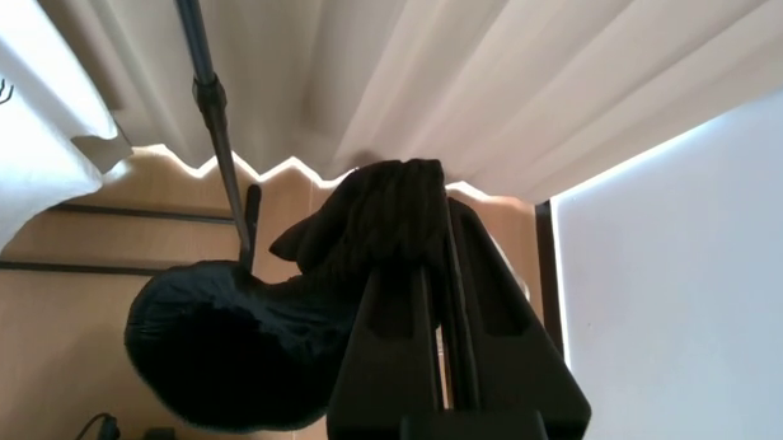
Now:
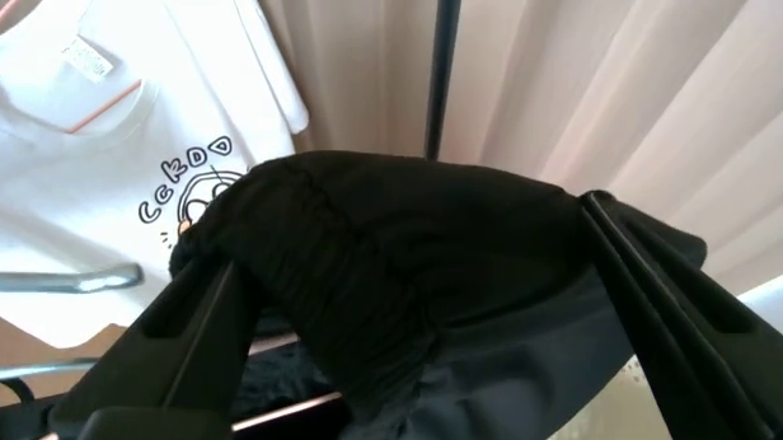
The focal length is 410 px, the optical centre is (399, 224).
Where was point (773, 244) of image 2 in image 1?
[603, 143]
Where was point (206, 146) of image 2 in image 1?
out of view
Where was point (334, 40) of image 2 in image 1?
out of view
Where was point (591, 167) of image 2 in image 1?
[445, 45]
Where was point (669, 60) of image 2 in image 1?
out of view
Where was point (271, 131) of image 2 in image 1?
out of view
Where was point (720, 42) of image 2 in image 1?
out of view
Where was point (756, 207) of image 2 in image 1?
[596, 106]
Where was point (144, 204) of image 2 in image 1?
out of view
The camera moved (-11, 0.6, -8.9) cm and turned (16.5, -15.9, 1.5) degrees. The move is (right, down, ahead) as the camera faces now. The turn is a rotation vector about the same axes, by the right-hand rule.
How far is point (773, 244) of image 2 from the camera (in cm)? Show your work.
Match in image 1: (603, 143)
Lens distortion: too large to triangulate
Estimated depth ≈ 104.0 cm
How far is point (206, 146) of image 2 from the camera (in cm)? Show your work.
Match in image 1: out of view, so can't triangulate
Estimated depth ≈ 58.7 cm
